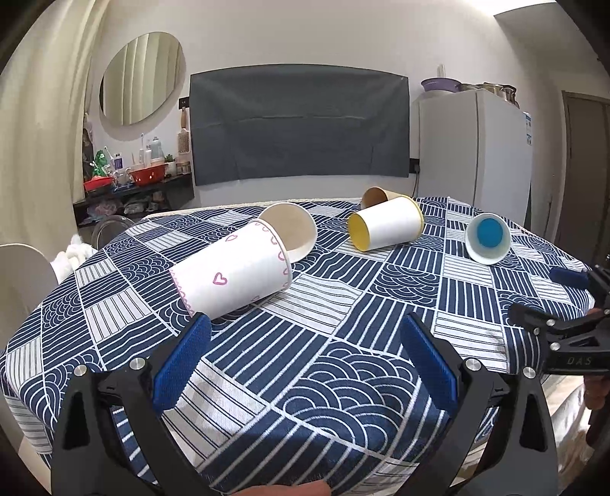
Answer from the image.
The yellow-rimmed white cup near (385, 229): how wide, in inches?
2.4 inches

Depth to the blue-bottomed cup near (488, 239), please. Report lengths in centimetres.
31.1 centimetres

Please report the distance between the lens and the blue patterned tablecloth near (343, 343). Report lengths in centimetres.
16.3 centimetres

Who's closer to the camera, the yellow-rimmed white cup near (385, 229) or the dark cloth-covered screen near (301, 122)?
the yellow-rimmed white cup

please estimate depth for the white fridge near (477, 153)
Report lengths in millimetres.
729 millimetres

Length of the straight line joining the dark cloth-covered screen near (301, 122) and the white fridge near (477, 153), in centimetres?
82.7 centimetres

